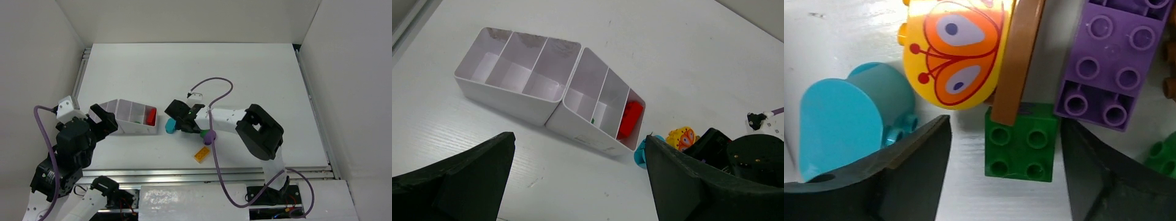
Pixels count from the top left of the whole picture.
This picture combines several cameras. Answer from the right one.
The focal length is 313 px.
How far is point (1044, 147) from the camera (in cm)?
13.5
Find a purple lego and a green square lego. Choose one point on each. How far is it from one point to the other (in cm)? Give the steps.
Purple lego: at (1113, 43), depth ≈ 12.0 cm
Green square lego: at (1020, 142), depth ≈ 13.5 cm
Gap across the image ≈ 5.4 cm
Depth gap = 13.5 − 12.0 = 1.5 cm
Total distance = √(gap across the image² + depth gap²) = √(5.4² + 1.5²) = 5.6 cm
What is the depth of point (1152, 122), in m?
0.147
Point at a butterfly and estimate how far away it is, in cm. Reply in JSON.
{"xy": [958, 23], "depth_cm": 11.3}
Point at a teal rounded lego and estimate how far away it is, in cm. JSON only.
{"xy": [847, 114], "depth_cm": 12.9}
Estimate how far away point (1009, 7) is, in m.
0.110
